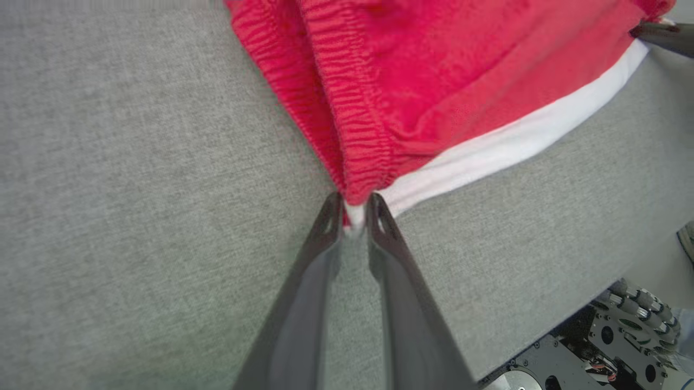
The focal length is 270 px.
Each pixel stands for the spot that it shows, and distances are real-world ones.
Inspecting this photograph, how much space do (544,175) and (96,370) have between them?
21.3 cm

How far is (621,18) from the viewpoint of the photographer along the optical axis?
0.148 metres

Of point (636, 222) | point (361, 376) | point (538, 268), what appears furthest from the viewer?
point (636, 222)

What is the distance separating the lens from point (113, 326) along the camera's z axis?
0.087 metres

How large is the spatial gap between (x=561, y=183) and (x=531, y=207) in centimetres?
2.7

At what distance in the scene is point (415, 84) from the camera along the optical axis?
11.4 centimetres

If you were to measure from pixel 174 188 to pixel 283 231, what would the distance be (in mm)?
43

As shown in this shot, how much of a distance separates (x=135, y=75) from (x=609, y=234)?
258mm

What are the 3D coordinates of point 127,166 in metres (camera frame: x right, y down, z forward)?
(-0.080, -0.007, 0.094)

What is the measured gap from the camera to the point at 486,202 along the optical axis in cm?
13.0

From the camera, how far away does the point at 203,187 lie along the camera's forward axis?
99 mm

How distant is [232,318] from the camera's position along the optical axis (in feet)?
0.318

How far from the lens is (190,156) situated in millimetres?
100

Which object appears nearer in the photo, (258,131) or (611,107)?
(258,131)

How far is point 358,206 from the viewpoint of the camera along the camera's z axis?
10.3 cm

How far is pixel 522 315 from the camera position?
13.3cm

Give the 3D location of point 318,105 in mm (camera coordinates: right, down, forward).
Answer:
(-11, -33, 108)

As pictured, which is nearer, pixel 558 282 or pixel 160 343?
pixel 160 343

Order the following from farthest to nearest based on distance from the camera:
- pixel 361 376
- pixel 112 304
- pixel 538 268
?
pixel 538 268 → pixel 361 376 → pixel 112 304

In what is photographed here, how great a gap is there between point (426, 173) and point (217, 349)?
0.361ft

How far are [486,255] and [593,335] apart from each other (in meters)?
0.399

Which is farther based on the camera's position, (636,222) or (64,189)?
(636,222)

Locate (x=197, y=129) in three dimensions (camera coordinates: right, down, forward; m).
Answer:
(-0.058, -0.022, 0.102)
